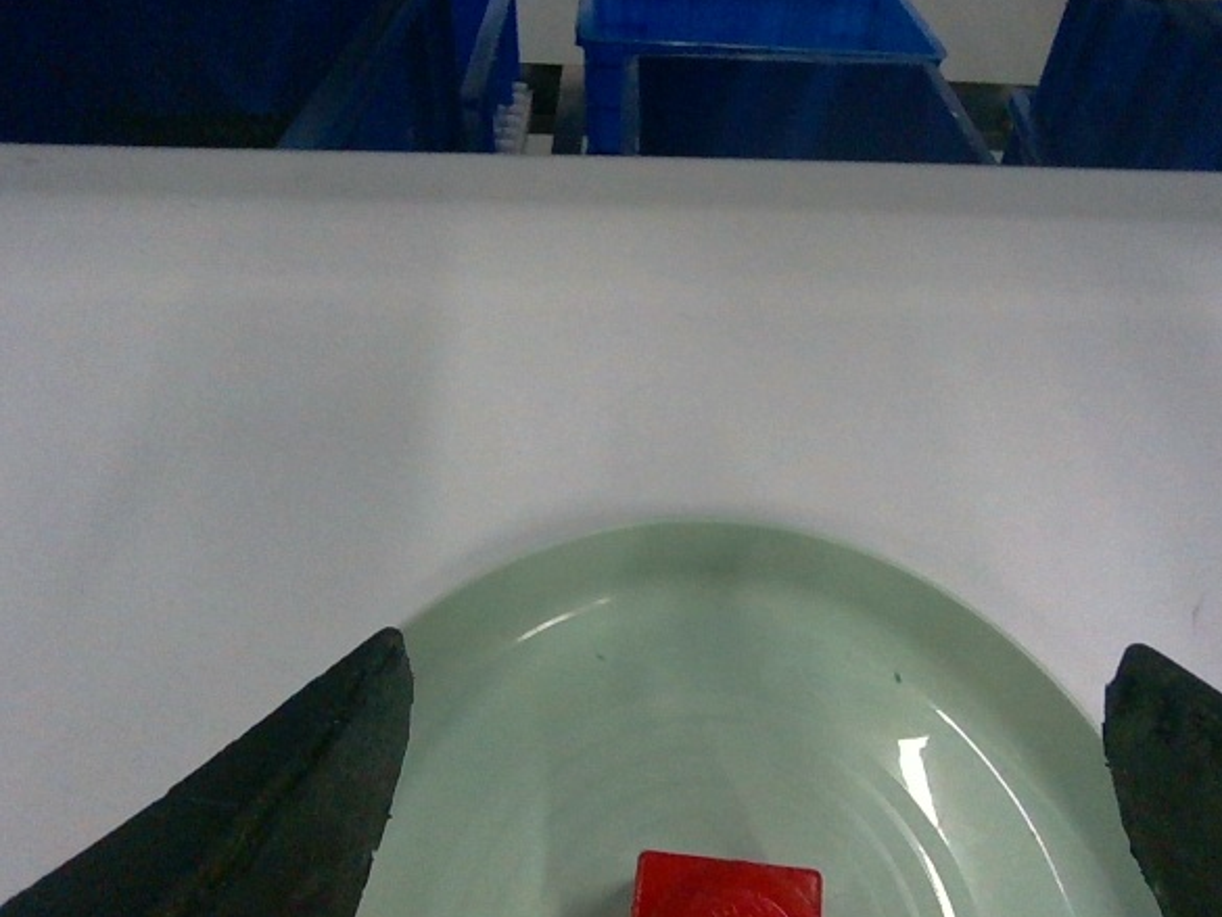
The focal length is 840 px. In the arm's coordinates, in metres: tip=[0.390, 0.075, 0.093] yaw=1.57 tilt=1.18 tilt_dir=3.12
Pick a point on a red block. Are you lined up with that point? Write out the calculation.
Red block: pixel (725, 911)
Where the gripper would land, going straight down: (714, 842)
Offset right in the picture ≈ -0.001 m
Offset up in the picture ≈ -0.020 m
Picture right, in the arm's axes = (cos(yaw), sin(yaw)) = (cos(1.57), sin(1.57)) = (0.001, 1.000)
Picture up, in the arm's axes = (-sin(yaw), cos(yaw)) = (-1.000, 0.001)
Move = offset right × picture right + offset up × picture up = -0.001 × (0.001, 1.000) + (-0.020) × (-1.000, 0.001) = (0.020, -0.001) m
Target = tip + move = (0.390, 0.075) + (0.020, -0.001) = (0.410, 0.074) m
Distance to move = √(0.020² + (-0.001)²) = 0.02002 m
Lined up (within 0.02 m)? 0.02002 ≥ 0.02, so no
